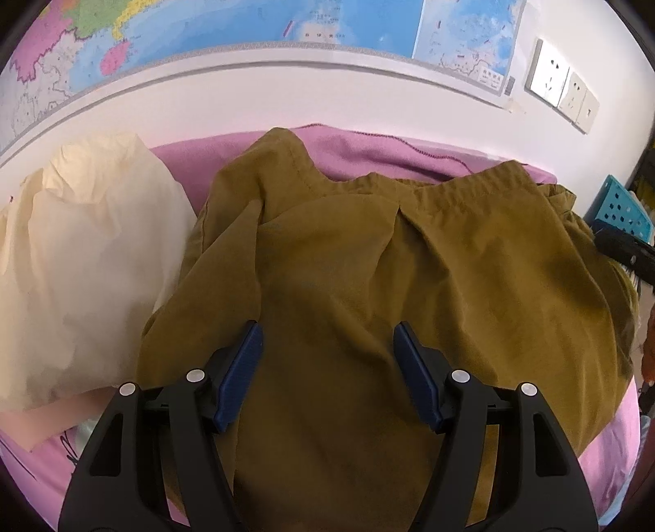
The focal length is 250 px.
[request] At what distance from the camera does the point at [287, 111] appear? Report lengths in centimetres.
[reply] Approximately 20.3 centimetres.
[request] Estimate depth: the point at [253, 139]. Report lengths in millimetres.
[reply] About 206 millimetres from the camera.
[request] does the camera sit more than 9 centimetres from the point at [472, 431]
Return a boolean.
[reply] false
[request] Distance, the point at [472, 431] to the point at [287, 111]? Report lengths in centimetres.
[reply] About 25.5 centimetres.
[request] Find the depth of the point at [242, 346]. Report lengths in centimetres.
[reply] The depth is 9.2 centimetres.
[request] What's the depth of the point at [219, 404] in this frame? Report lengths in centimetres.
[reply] Maybe 6.4 centimetres.
